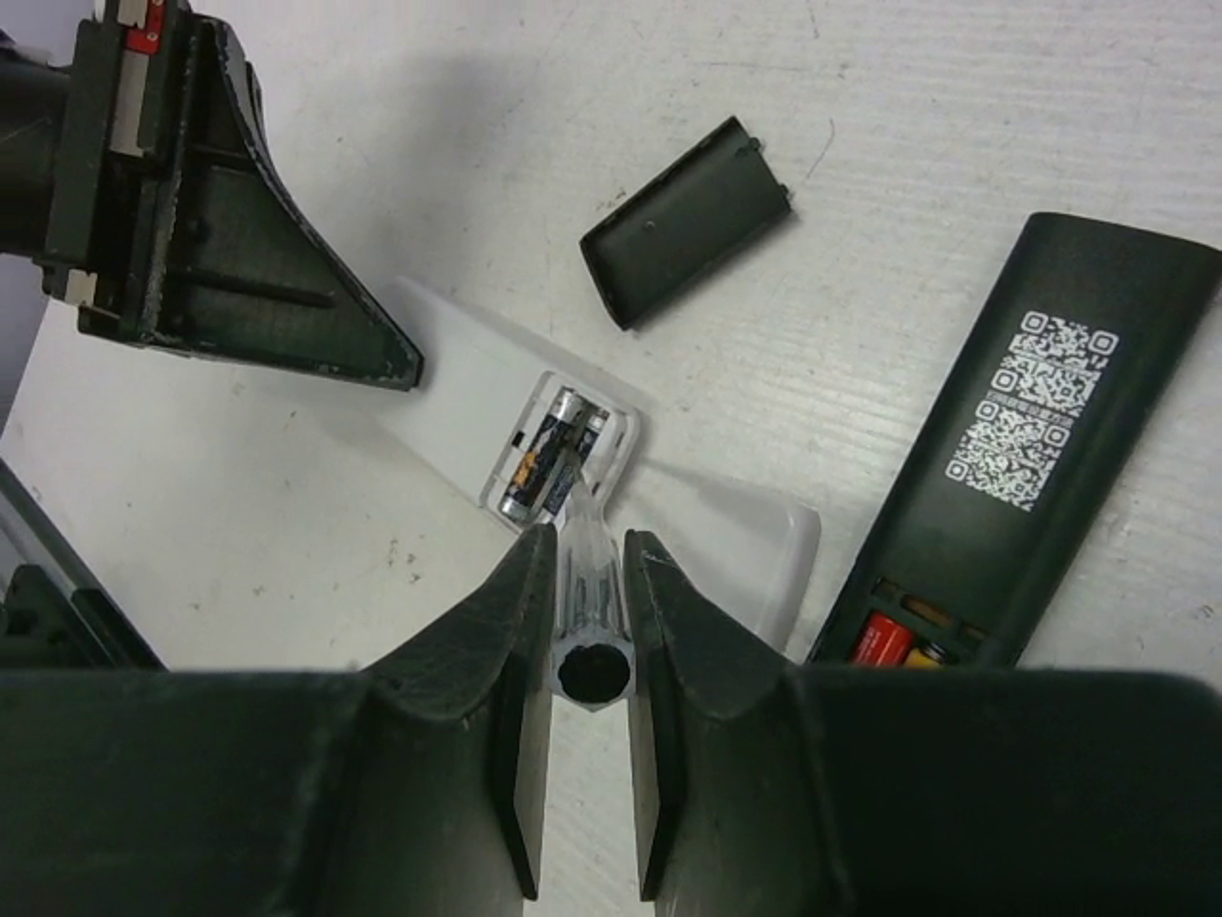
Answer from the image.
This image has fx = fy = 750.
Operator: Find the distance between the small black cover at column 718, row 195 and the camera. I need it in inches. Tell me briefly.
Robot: Estimated at 9 inches.
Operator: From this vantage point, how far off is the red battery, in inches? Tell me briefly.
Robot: Roughly 7 inches from the viewpoint.
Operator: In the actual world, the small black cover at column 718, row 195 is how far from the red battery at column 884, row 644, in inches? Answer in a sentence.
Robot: I'd say 5 inches.
